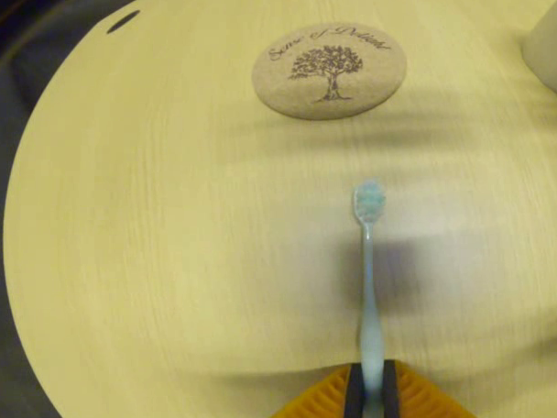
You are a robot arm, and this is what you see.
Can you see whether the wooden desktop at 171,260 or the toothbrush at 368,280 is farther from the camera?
wooden desktop

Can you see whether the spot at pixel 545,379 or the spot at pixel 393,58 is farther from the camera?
spot at pixel 393,58

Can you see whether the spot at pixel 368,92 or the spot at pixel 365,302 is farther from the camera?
spot at pixel 368,92

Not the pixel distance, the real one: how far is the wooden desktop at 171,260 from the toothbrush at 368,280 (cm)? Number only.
11.0

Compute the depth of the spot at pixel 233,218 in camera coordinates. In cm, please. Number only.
15.3

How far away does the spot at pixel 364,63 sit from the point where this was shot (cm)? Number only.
15.3

